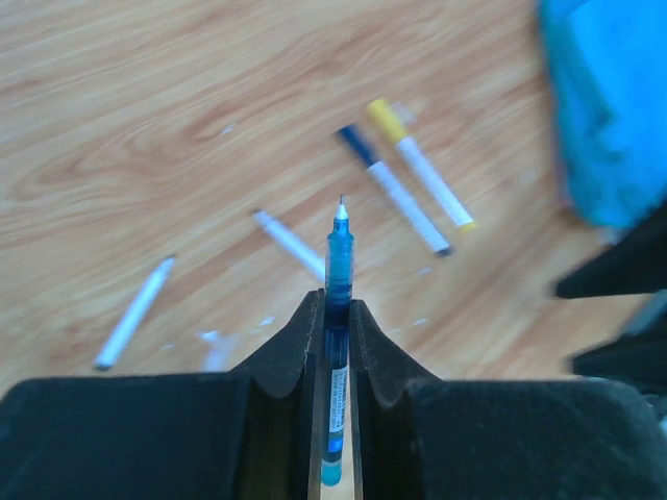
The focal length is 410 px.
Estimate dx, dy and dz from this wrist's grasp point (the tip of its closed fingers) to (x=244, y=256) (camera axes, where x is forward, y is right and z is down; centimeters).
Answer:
(15.2, -7.0, -1.6)

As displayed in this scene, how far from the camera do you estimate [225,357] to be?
284 millimetres

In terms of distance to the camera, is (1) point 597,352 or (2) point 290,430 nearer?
(2) point 290,430

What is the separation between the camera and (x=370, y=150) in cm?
34.5

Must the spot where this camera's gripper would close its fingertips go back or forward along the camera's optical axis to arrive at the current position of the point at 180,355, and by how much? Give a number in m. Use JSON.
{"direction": "forward", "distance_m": 0.126}

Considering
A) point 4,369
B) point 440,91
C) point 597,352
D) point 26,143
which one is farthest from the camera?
point 440,91

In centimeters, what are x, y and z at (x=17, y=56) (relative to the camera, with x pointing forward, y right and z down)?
(28.0, -22.4, -13.7)

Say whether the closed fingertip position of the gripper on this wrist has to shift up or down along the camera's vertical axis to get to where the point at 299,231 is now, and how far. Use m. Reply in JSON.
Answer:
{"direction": "up", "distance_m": 0.036}

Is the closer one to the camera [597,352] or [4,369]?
[597,352]

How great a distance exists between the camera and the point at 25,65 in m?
0.28

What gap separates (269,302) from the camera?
0.30m

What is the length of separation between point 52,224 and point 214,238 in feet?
0.34

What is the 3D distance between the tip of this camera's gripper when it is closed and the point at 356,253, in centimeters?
18.2

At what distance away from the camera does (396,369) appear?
82 millimetres

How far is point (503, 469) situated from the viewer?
0.03 metres

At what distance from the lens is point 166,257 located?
282 millimetres

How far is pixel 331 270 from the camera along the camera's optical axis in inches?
5.35

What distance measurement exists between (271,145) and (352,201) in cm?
8.0

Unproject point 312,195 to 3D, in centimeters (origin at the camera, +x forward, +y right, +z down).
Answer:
(32.8, -2.2, -4.7)

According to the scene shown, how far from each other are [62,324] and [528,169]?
0.42m

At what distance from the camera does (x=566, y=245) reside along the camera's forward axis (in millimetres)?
402

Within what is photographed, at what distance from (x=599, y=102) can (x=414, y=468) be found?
1.566 ft

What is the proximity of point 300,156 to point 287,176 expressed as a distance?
2.1cm

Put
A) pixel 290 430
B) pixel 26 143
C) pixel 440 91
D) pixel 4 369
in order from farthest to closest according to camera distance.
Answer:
pixel 440 91 → pixel 26 143 → pixel 4 369 → pixel 290 430

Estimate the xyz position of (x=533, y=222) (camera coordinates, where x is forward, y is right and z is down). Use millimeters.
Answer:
(395, 188, -31)

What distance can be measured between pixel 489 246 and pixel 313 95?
0.678 ft
